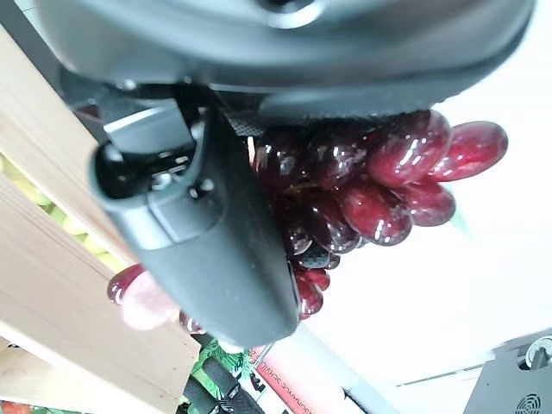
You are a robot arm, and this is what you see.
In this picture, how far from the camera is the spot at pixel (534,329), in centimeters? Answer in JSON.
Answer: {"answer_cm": 83.7}
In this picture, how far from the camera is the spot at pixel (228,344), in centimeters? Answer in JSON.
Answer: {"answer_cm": 8.9}
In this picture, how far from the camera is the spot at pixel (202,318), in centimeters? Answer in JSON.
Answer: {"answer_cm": 7.7}
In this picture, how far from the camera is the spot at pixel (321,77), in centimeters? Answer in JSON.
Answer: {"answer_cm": 5.1}
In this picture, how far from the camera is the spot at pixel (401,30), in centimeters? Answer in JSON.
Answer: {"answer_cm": 4.5}
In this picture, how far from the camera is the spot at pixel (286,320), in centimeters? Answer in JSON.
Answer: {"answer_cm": 9.3}
